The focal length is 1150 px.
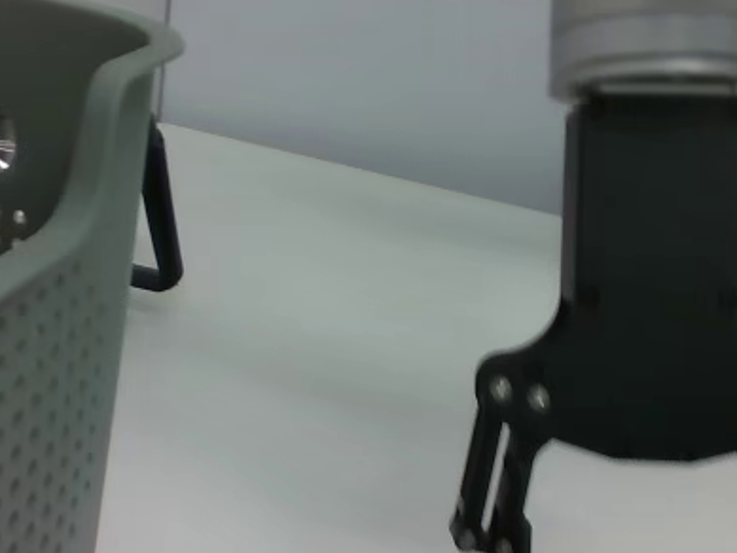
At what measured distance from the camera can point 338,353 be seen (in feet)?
1.915

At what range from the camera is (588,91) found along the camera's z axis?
1.039 ft

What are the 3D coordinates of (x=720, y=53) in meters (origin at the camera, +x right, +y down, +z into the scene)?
(0.088, -0.056, 0.301)

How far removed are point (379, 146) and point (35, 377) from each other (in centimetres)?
64.7

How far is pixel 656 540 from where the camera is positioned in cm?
48.1

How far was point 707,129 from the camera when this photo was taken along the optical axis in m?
0.313

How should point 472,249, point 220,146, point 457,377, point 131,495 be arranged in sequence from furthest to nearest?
point 220,146 → point 472,249 → point 457,377 → point 131,495

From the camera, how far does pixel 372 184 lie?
2.786 feet

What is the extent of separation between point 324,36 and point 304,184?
14.1cm

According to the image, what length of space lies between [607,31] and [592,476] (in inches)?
10.37

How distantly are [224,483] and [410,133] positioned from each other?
497 millimetres

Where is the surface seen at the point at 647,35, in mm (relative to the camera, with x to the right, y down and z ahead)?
(70, -61, 301)

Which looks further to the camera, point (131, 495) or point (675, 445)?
point (131, 495)

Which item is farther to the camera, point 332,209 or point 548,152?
point 548,152

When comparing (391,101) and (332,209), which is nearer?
(332,209)

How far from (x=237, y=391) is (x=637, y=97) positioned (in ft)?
0.898

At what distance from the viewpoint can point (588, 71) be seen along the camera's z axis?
0.310m

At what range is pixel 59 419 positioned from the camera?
31.5 cm

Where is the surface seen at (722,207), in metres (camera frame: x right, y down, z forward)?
(0.093, -0.018, 0.314)

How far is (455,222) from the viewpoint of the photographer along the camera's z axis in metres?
0.797

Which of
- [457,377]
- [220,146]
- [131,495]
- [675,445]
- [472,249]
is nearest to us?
[675,445]

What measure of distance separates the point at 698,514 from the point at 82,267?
0.314 m

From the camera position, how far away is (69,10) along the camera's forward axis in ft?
1.159
